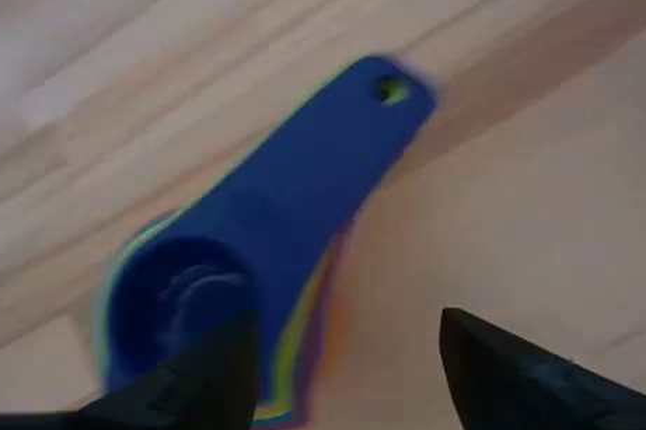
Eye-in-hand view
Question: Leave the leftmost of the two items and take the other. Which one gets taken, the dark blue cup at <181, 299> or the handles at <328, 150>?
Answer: the handles

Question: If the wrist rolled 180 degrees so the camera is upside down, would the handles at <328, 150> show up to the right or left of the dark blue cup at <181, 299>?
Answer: left

